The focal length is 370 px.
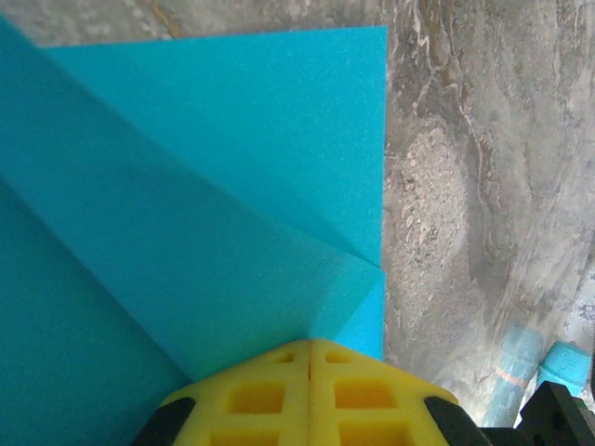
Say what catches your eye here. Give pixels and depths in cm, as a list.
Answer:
- paper [187,186]: 5.9 cm

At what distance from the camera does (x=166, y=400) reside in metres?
0.06

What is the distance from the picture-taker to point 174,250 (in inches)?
2.41

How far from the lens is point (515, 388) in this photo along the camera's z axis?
14.40 inches

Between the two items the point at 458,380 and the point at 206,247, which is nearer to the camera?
the point at 206,247

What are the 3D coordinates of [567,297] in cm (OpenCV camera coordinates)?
(34.4, 9.6, 46.8)

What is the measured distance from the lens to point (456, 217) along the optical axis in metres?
0.14

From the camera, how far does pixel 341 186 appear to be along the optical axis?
0.09m

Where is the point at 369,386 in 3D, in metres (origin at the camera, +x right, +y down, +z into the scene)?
(0.013, 0.031, 0.070)

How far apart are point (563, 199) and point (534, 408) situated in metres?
0.19

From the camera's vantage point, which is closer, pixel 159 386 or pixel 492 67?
pixel 159 386

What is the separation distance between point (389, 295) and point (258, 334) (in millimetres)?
56

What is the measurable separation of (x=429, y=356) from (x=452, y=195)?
0.08 metres

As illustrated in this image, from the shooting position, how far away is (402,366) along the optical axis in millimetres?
145

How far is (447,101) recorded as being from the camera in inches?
4.49

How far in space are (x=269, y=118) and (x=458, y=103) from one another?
81 mm

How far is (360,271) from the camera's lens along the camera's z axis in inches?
3.97

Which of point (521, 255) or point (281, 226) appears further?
point (521, 255)
